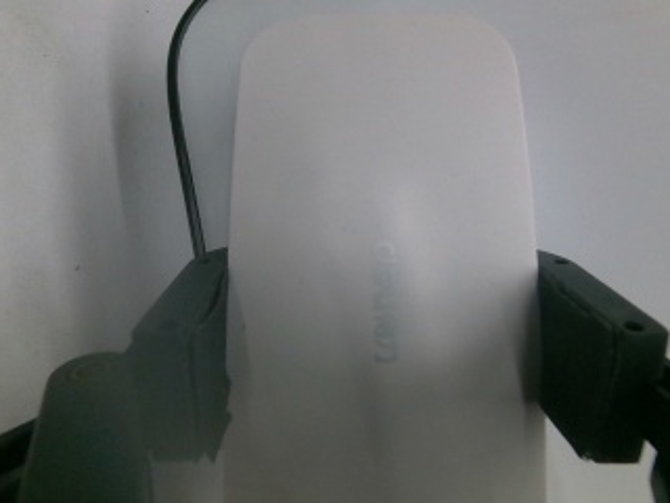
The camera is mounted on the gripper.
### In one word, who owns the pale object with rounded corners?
Unknown

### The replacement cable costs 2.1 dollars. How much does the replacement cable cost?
The replacement cable costs 2.1 dollars.

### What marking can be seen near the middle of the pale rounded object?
It has faint grey lettering running along its length.

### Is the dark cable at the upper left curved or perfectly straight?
The dark cable is curved.

### I'd like the distance from the camera to the spot @ 377,260.
8.4cm

### depth of the spot @ 185,135
12.1cm

